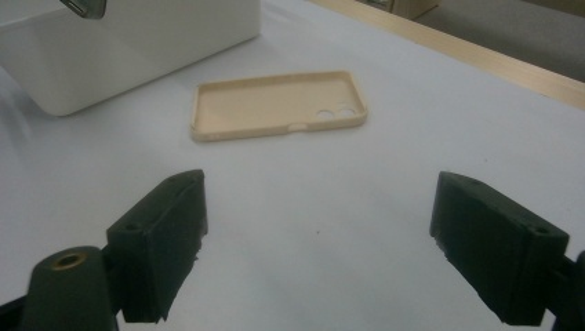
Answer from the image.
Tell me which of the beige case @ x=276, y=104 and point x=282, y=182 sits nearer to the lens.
point x=282, y=182
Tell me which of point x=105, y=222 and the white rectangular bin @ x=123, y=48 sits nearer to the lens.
point x=105, y=222
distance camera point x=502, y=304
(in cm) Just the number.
7.0
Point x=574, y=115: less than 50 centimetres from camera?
yes
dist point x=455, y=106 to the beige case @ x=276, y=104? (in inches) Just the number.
6.9
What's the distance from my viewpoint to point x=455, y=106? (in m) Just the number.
0.290
